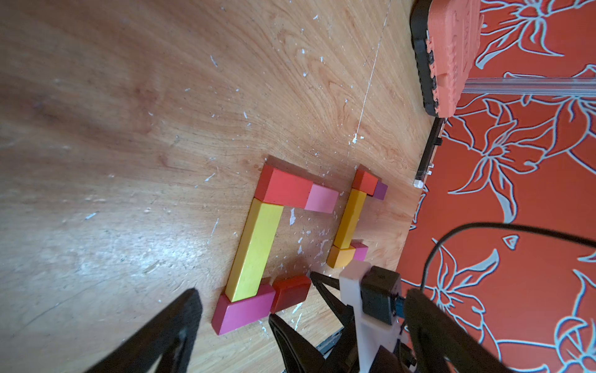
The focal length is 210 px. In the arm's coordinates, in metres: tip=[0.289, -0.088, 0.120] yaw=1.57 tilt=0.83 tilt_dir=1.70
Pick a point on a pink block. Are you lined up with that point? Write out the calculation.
Pink block: at (322, 200)
Going straight down, the gripper lands at: (202, 216)
Error right in the picture ~ 0.132 m
Error up in the picture ~ -0.031 m (as if seen from straight overhead; perspective puts the point's pixel above the landing spot)
Picture right, in the arm's axes = (cos(yaw), sin(yaw)) = (cos(1.57), sin(1.57)) = (0.001, 1.000)
Picture up, in the arm's axes = (-sin(yaw), cos(yaw)) = (-1.000, 0.001)
Move = error right * picture right + error up * picture up = 0.132 * (0.001, 1.000) + (-0.031) * (-1.000, 0.001) = (0.031, 0.132) m
Goal = tip + move = (0.289, -0.088) + (0.031, 0.132) = (0.320, 0.044) m
Length of the move = sqrt(0.031**2 + 0.132**2) = 0.136 m
Lined up (within 0.02 m)? 0.136 >= 0.02, so no
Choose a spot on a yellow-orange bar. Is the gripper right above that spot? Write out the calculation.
Yellow-orange bar: at (349, 219)
Going straight down, the gripper lands at: (202, 216)
Error right in the picture ~ 0.205 m
Error up in the picture ~ -0.089 m
Picture right, in the arm's axes = (cos(yaw), sin(yaw)) = (cos(1.57), sin(1.57)) = (0.001, 1.000)
Picture up, in the arm's axes = (-sin(yaw), cos(yaw)) = (-1.000, 0.001)
Move = error right * picture right + error up * picture up = 0.205 * (0.001, 1.000) + (-0.089) * (-1.000, 0.001) = (0.089, 0.205) m
Goal = tip + move = (0.289, -0.088) + (0.089, 0.205) = (0.378, 0.117) m
Length of the move = sqrt(0.089**2 + 0.205**2) = 0.223 m
Lined up (within 0.02 m)? 0.223 >= 0.02, so no
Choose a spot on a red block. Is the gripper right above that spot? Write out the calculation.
Red block: at (364, 181)
Going straight down, the gripper lands at: (202, 216)
Error right in the picture ~ 0.234 m
Error up in the picture ~ -0.037 m (as if seen from straight overhead; perspective puts the point's pixel above the landing spot)
Picture right, in the arm's axes = (cos(yaw), sin(yaw)) = (cos(1.57), sin(1.57)) = (0.001, 1.000)
Picture up, in the arm's axes = (-sin(yaw), cos(yaw)) = (-1.000, 0.001)
Move = error right * picture right + error up * picture up = 0.234 * (0.001, 1.000) + (-0.037) * (-1.000, 0.001) = (0.037, 0.234) m
Goal = tip + move = (0.289, -0.088) + (0.037, 0.234) = (0.326, 0.146) m
Length of the move = sqrt(0.037**2 + 0.234**2) = 0.237 m
Lined up (within 0.02 m)? 0.237 >= 0.02, so no
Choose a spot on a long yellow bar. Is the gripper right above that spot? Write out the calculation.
Long yellow bar: at (255, 248)
Going straight down, the gripper lands at: (202, 216)
Error right in the picture ~ 0.036 m
Error up in the picture ~ -0.043 m
Picture right, in the arm's axes = (cos(yaw), sin(yaw)) = (cos(1.57), sin(1.57)) = (0.001, 1.000)
Picture up, in the arm's axes = (-sin(yaw), cos(yaw)) = (-1.000, 0.001)
Move = error right * picture right + error up * picture up = 0.036 * (0.001, 1.000) + (-0.043) * (-1.000, 0.001) = (0.043, 0.036) m
Goal = tip + move = (0.289, -0.088) + (0.043, 0.036) = (0.332, -0.052) m
Length of the move = sqrt(0.043**2 + 0.036**2) = 0.056 m
Lined up (within 0.02 m)? 0.056 >= 0.02, so no
